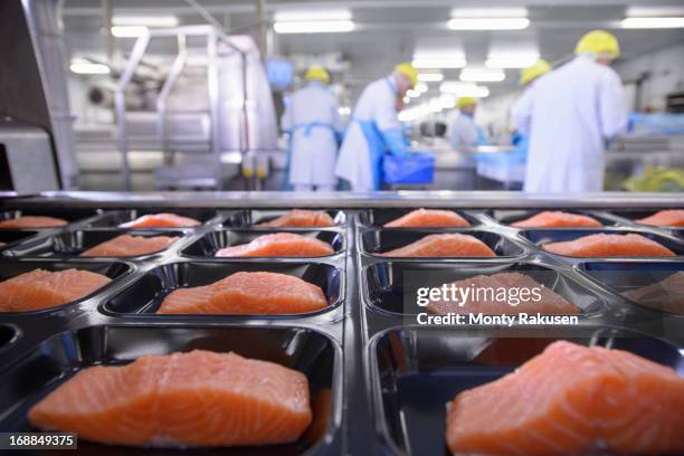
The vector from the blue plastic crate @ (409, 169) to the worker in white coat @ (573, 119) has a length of one hundred twenty centimetres.
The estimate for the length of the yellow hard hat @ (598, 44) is twenty-seven centimetres.
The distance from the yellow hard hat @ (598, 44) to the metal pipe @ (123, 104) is three hundred eighteen centimetres.
